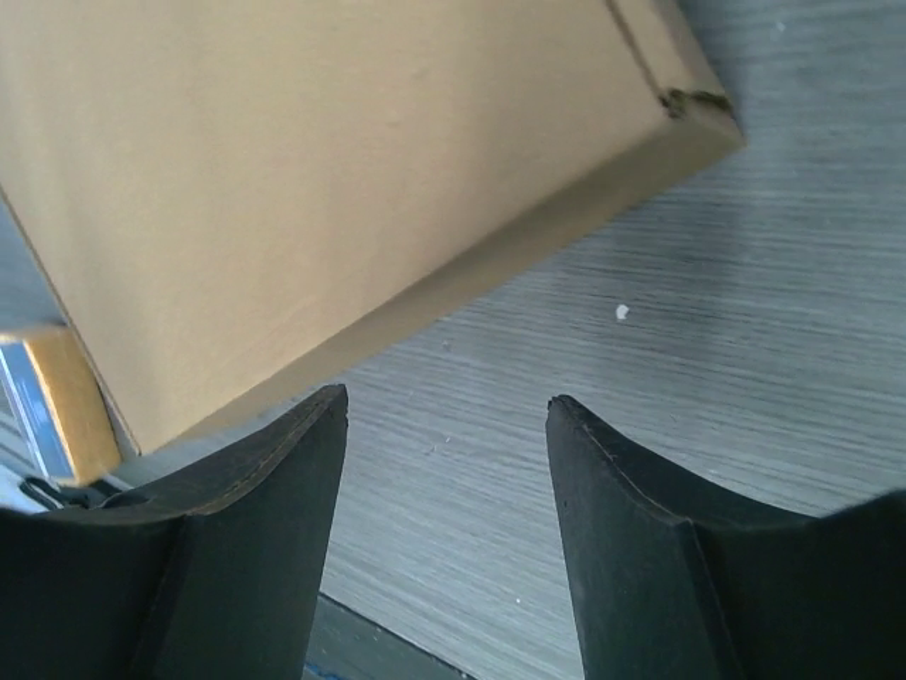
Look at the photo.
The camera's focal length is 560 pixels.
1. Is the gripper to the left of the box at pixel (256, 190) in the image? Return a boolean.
False
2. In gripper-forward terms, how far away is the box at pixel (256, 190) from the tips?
About 2.1 in along the axis.
